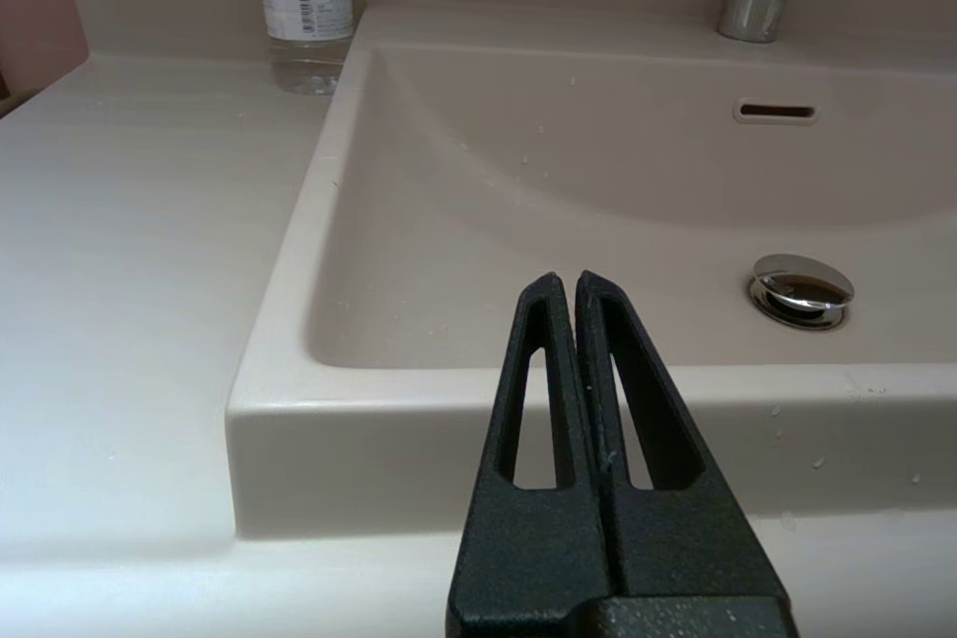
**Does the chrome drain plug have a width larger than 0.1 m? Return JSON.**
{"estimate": false}

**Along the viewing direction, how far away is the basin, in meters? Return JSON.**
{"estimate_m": 0.48}

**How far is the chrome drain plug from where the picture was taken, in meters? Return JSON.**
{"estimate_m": 0.44}

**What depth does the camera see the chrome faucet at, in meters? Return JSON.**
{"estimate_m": 0.52}

